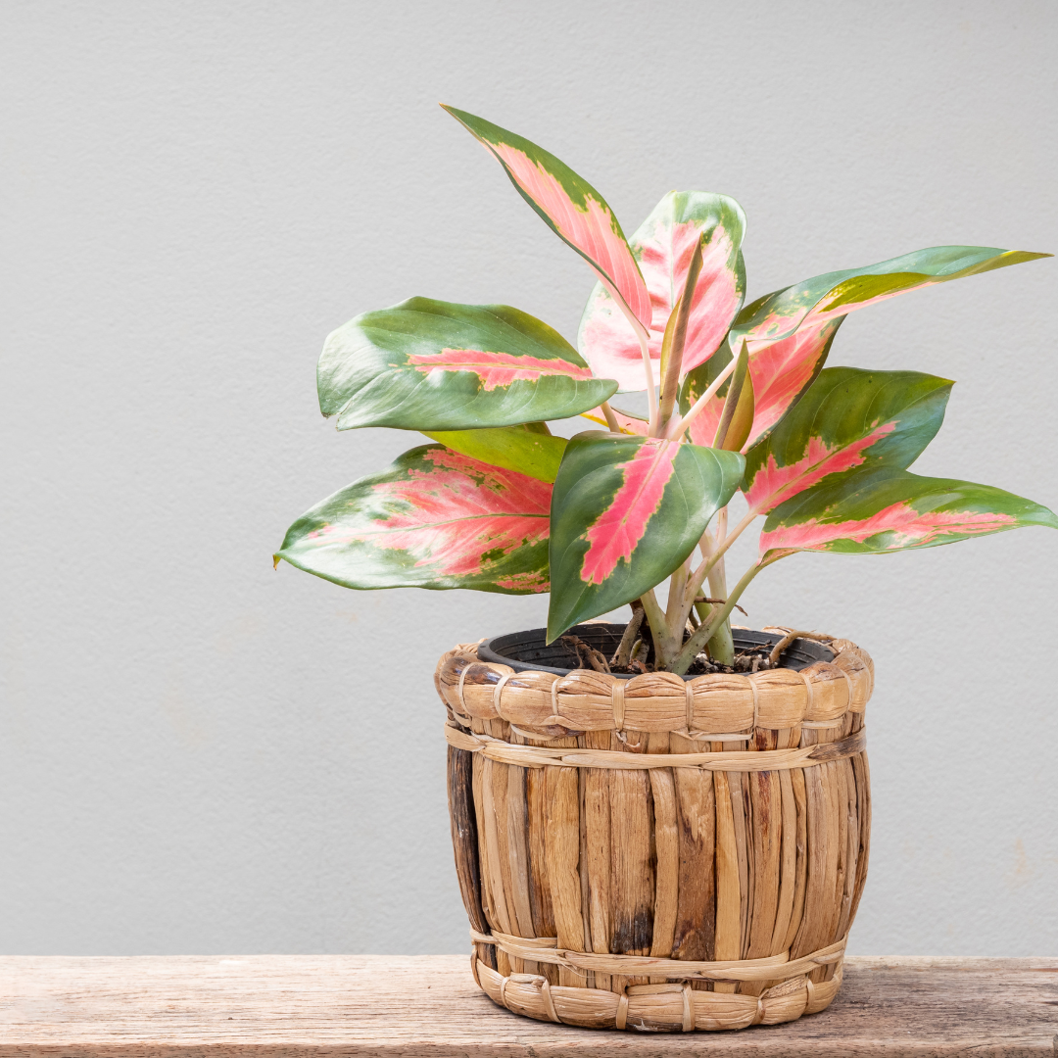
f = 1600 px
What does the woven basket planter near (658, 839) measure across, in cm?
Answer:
About 16.2 cm.
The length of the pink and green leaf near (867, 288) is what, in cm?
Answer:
About 12.3 cm.
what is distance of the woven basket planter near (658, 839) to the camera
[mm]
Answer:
About 619 mm.
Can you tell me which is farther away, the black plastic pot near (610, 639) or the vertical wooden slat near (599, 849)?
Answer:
The black plastic pot.
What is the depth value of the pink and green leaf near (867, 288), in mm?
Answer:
About 610 mm.
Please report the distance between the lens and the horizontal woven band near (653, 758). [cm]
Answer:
About 61.9 cm.
